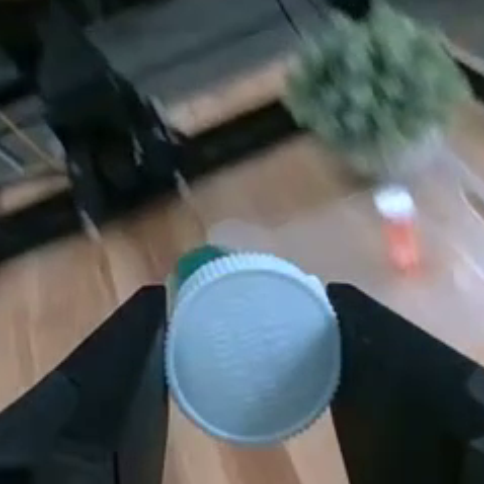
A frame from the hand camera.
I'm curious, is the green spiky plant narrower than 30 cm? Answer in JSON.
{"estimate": true}

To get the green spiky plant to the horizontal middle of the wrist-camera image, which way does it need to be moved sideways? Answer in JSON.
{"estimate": "left"}

